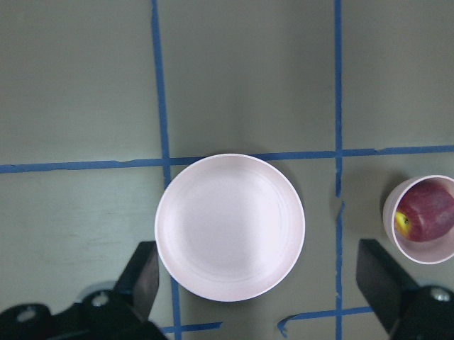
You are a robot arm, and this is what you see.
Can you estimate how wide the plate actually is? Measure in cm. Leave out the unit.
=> 19.4
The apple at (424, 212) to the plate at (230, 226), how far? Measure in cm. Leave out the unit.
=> 25.7
